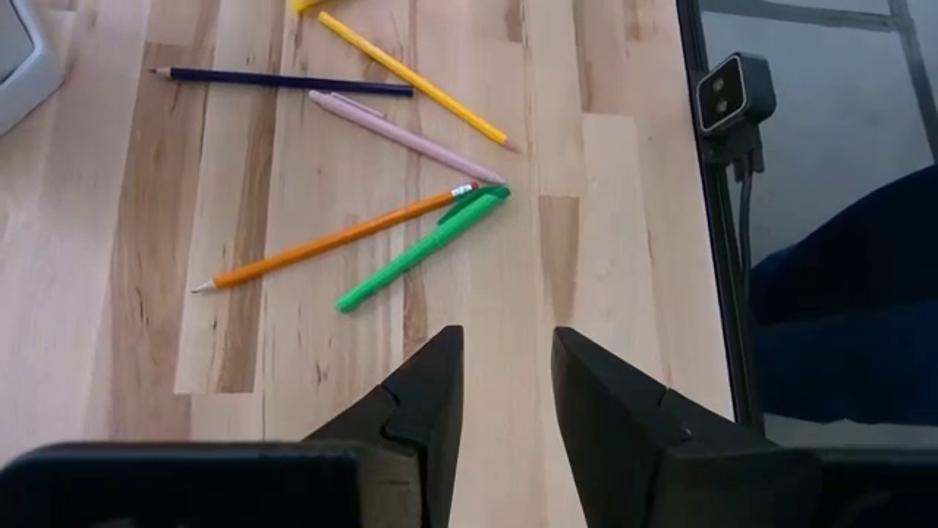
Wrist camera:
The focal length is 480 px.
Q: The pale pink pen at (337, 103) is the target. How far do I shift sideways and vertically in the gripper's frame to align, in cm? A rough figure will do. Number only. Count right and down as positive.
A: -10, -5
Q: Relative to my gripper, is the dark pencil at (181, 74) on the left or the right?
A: left
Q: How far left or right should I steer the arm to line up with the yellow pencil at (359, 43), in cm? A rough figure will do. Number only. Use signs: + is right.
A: -9
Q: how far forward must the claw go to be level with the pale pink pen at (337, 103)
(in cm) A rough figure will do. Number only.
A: 25
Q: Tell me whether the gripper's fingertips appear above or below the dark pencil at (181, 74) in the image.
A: below
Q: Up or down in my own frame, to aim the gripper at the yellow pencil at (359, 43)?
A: up
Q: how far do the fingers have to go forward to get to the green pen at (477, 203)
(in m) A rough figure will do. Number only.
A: 0.22
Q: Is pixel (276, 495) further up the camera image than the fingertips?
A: no
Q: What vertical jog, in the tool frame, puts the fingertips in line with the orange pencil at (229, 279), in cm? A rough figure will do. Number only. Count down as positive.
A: 5
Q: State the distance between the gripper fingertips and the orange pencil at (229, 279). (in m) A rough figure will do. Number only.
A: 0.24
